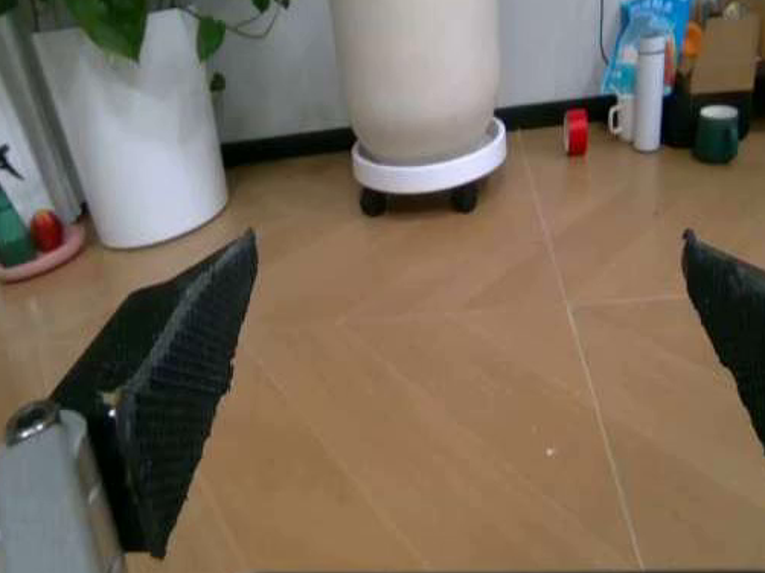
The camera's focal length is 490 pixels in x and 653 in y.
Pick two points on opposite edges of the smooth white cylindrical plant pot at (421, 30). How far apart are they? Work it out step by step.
Physical size ≈ 36.4 cm
Opposite edges: (336, 41), (496, 21)
Apparent size = sqrt((496 - 336)^2 + (41 - 21)^2) = 161 px
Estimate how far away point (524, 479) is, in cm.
58.7
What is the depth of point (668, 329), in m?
0.76
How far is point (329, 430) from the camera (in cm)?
69.1
